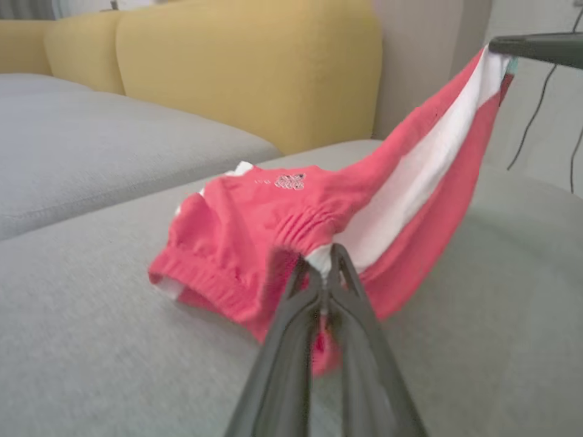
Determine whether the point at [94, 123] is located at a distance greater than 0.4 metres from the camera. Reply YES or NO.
YES
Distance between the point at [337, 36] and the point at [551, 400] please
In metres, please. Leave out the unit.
0.74
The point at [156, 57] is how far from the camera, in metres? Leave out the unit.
1.12
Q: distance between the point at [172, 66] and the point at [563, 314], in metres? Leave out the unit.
1.21
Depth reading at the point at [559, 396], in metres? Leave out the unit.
0.16
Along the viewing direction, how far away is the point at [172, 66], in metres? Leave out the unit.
1.06
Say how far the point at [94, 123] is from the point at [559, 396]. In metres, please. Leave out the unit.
0.91
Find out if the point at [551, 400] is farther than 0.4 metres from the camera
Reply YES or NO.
NO
